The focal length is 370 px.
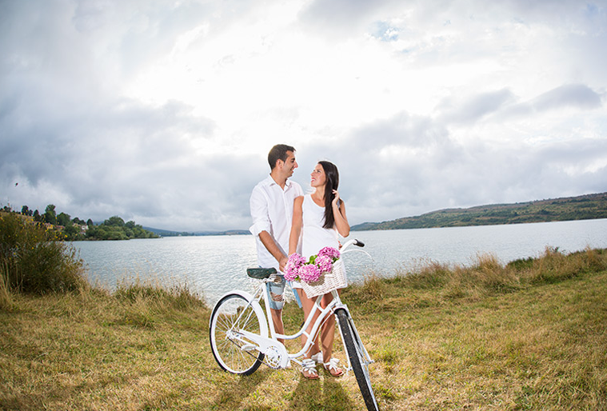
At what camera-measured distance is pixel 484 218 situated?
3436 cm

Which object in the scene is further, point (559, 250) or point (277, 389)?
point (559, 250)

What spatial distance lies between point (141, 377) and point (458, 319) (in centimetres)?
427

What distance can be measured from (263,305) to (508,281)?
6.38 metres

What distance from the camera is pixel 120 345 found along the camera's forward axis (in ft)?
14.8

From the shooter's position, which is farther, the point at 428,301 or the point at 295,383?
the point at 428,301

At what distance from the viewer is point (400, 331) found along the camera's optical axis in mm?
4817

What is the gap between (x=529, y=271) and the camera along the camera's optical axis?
28.2ft

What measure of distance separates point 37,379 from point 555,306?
6.69m

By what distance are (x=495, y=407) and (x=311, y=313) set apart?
4.83 ft

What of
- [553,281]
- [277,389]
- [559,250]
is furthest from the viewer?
[559,250]

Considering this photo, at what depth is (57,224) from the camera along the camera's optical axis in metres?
8.42

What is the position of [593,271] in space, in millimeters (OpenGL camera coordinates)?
(6966, -1588, -8541)

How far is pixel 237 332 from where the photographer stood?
3.31m

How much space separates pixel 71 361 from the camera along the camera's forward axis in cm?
392

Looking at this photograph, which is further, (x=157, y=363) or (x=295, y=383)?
(x=157, y=363)

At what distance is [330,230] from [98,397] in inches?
91.4

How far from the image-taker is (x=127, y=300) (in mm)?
7063

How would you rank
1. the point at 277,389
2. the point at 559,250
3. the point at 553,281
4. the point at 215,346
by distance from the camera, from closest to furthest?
the point at 277,389
the point at 215,346
the point at 553,281
the point at 559,250

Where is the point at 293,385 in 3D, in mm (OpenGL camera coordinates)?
(-84, -1521, -3062)

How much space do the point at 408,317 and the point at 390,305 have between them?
3.04 feet

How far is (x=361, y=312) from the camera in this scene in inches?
253

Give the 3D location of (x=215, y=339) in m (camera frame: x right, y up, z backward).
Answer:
(-0.88, -1.35, -3.68)
